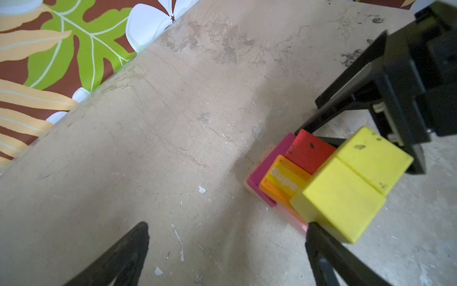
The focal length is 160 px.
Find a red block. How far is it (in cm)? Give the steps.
Pixel: (308, 152)
Opposite edges: (300, 167), (319, 138)
Span in the image = sqrt((319 - 300)^2 + (167 - 138)^2) = 35 px
Physical span: about 2.9 cm
Distance from the camera = focal length * physical span / span in the image = 160 * 2.9 / 35 = 13.3 cm
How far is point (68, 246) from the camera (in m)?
0.152
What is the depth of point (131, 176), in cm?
17.9
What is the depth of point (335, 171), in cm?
8.9
